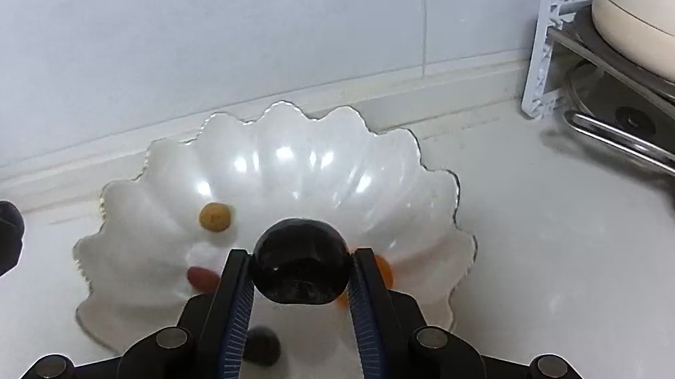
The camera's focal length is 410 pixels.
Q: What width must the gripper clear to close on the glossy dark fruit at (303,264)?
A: Approximately 1.1 in
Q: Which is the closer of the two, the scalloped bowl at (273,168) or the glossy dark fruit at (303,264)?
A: The glossy dark fruit
